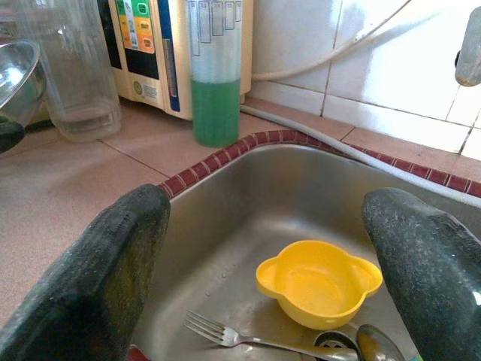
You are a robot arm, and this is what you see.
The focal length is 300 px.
how wide would u say the yellow lobed dish at x=320, y=281 is
Use centimetres.
Answer:
10.7
Straight-line distance, the yellow lobed dish at x=320, y=281 to the spoon at x=372, y=346 in centimetres?
Answer:
8.5
